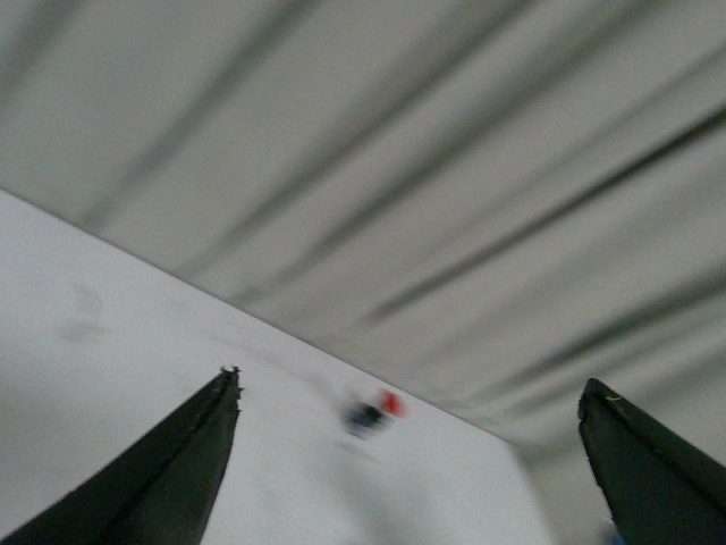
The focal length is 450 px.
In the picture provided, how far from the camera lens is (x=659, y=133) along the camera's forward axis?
1.517 feet

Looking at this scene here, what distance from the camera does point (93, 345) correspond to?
0.417 meters

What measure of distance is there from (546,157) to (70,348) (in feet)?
1.632

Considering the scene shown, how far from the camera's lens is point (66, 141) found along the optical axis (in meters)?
0.393

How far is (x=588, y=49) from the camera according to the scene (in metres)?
0.398

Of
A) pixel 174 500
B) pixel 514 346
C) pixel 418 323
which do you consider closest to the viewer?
pixel 174 500

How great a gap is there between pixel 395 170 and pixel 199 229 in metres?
0.221

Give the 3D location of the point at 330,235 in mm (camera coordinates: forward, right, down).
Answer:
(518, -38, -49)

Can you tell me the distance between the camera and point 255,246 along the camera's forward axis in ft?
1.717

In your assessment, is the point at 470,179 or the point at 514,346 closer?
the point at 470,179

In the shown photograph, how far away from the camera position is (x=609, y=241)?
22.77 inches

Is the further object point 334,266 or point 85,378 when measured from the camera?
point 334,266

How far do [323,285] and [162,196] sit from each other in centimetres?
22.3

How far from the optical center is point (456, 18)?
36.8 cm

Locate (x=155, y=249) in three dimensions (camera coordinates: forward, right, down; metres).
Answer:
(0.508, -0.234, -0.033)

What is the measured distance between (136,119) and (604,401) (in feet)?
1.357

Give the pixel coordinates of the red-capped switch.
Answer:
[376,411]

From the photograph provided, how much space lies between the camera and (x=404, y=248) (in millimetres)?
555
